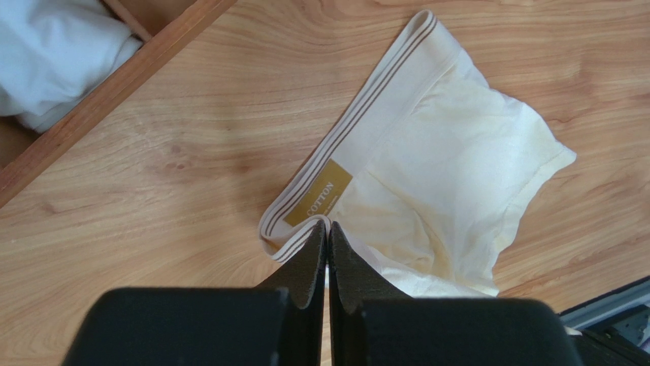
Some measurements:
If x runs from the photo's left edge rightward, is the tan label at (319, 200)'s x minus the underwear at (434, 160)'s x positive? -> no
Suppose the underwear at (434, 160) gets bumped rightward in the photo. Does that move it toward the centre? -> no
